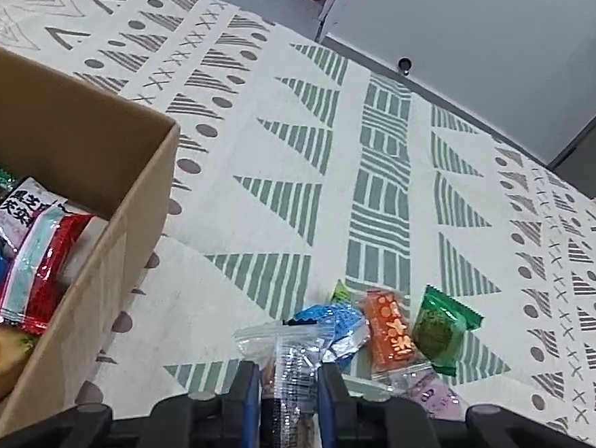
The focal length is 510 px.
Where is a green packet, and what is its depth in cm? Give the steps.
Pixel: (440, 325)
Opposite edges: (427, 357), (456, 300)
Apparent span = sqrt((456 - 427)**2 + (357 - 300)**2) = 64 px
Physical span ~ 4.3 cm
Depth = focal length * physical span / apparent span = 510 * 4.3 / 64 = 34.3 cm
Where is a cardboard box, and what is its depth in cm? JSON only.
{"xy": [94, 147], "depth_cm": 24.0}
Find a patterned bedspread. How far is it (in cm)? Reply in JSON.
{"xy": [316, 172], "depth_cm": 41.7}
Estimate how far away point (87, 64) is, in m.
0.393
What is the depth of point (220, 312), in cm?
29.5
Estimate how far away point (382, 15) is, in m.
1.431
